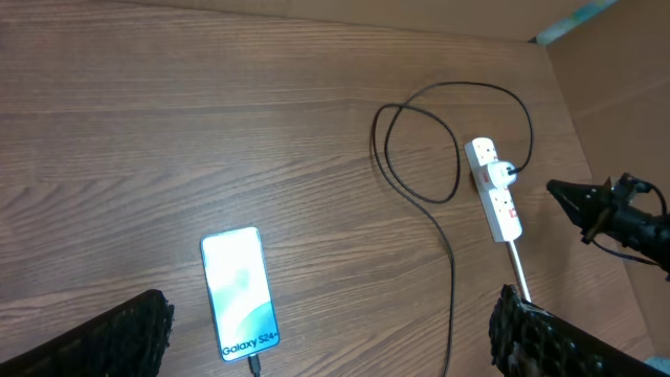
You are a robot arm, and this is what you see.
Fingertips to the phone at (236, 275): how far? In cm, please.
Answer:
My estimate: 38.0 cm.
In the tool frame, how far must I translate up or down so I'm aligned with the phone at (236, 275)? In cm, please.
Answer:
Move the gripper 22.5 cm down.
